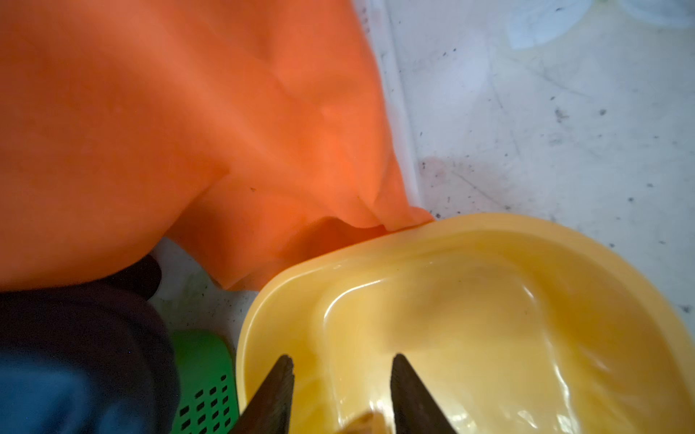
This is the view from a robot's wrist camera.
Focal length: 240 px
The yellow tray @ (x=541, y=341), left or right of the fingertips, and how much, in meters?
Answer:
0.100 meters right
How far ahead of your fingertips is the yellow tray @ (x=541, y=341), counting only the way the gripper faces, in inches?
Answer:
approx. 0.9 inches
